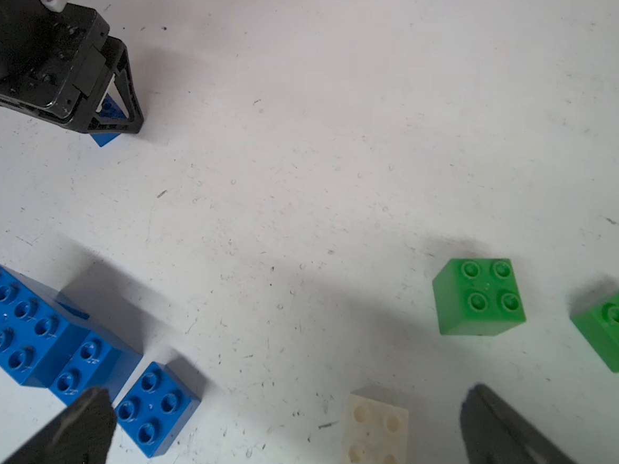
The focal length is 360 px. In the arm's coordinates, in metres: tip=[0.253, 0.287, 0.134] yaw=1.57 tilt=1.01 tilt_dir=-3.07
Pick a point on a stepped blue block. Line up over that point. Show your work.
Stepped blue block: at (14, 321)
Spot straight below the gripper: (312, 419)
Offset right in the picture ≈ -0.147 m
Offset up in the picture ≈ 0.038 m
Picture right, in the arm's axes = (cos(yaw), sin(yaw)) = (cos(1.57), sin(1.57)) = (0.001, 1.000)
Picture up, in the arm's axes = (-sin(yaw), cos(yaw)) = (-1.000, 0.001)
Move = offset right * picture right + offset up * picture up = -0.147 * (0.001, 1.000) + 0.038 * (-1.000, 0.001) = (-0.038, -0.147) m
Target = tip + move = (0.253, 0.287) + (-0.038, -0.147) = (0.215, 0.140) m
Distance to move = sqrt((-0.038)^2 + (-0.147)^2) = 0.152 m
Already lined up (within 0.02 m)? 0.152 >= 0.02, so no
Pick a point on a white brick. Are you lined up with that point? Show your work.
White brick: at (375, 434)
Spot straight below the gripper: (312, 419)
Offset right in the picture ≈ 0.032 m
Offset up in the picture ≈ -0.006 m
Picture right, in the arm's axes = (cos(yaw), sin(yaw)) = (cos(1.57), sin(1.57)) = (0.001, 1.000)
Picture up, in the arm's axes = (-sin(yaw), cos(yaw)) = (-1.000, 0.001)
Move = offset right * picture right + offset up * picture up = 0.032 * (0.001, 1.000) + (-0.006) * (-1.000, 0.001) = (0.006, 0.032) m
Target = tip + move = (0.253, 0.287) + (0.006, 0.032) = (0.259, 0.319) m
Distance to move = sqrt(0.006^2 + 0.032^2) = 0.033 m
Lined up (within 0.02 m)? 0.033 >= 0.02, so no
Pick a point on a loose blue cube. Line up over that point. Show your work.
Loose blue cube: at (157, 406)
Spot straight below the gripper: (312, 419)
Offset right in the picture ≈ -0.082 m
Offset up in the picture ≈ 0.005 m
Picture right, in the arm's axes = (cos(yaw), sin(yaw)) = (cos(1.57), sin(1.57)) = (0.001, 1.000)
Picture up, in the arm's axes = (-sin(yaw), cos(yaw)) = (-1.000, 0.001)
Move = offset right * picture right + offset up * picture up = -0.082 * (0.001, 1.000) + 0.005 * (-1.000, 0.001) = (-0.005, -0.082) m
Target = tip + move = (0.253, 0.287) + (-0.005, -0.082) = (0.248, 0.205) m
Distance to move = sqrt((-0.005)^2 + (-0.082)^2) = 0.082 m
Already lined up (within 0.02 m)? 0.082 >= 0.02, so no
